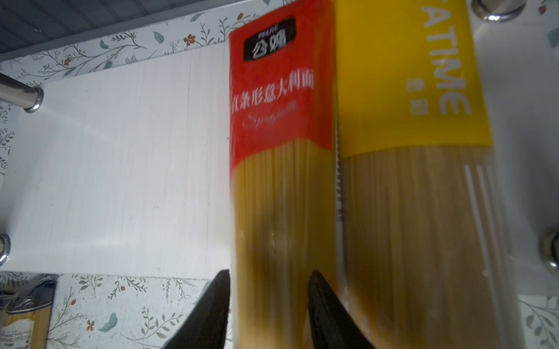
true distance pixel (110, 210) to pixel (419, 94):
25.3 centimetres
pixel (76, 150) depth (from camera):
20.5 centimetres
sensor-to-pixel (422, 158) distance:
10.2 centimetres
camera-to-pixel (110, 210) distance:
18.1 centimetres
